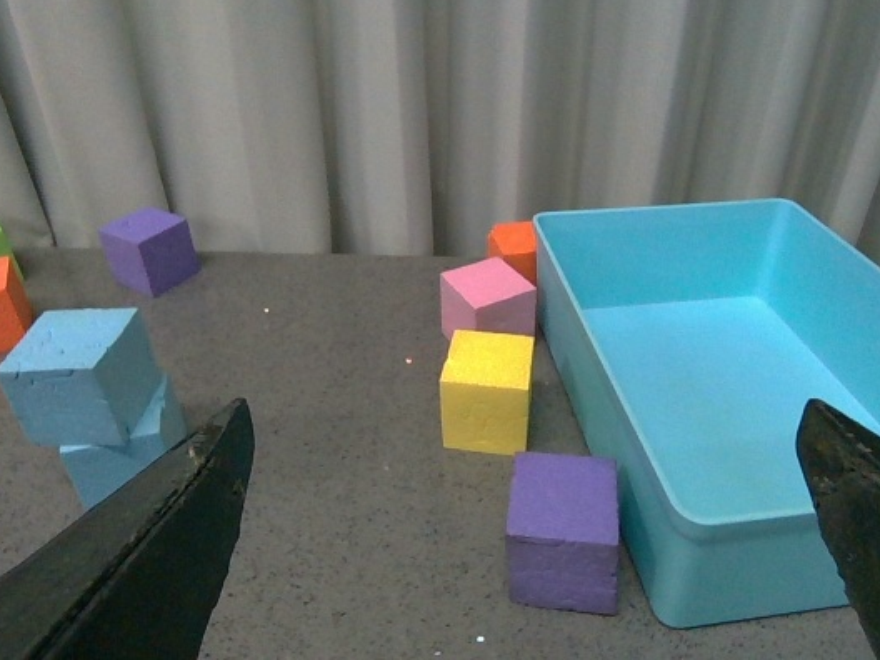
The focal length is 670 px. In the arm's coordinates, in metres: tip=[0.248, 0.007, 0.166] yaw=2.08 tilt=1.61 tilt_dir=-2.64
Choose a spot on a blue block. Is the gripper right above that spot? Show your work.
Blue block: pixel (80, 377)
Spot straight below the gripper: below the picture
Error right in the picture ≈ -0.219 m
Error up in the picture ≈ 0.213 m
Picture right, in the arm's axes = (cos(yaw), sin(yaw)) = (cos(2.08), sin(2.08)) = (-0.487, 0.873)
Picture up, in the arm's axes = (-sin(yaw), cos(yaw)) = (-0.873, -0.487)
Move = error right · picture right + error up · picture up = -0.219 · (-0.487, 0.873) + 0.213 · (-0.873, -0.487) = (-0.079, -0.295) m
New position = tip + move = (0.248, 0.007) + (-0.079, -0.295) = (0.169, -0.288) m
Distance to move = √((-0.079)² + (-0.295)²) = 0.305 m
Lined up (within 0.02 m)? 0.305 ≥ 0.02, so no
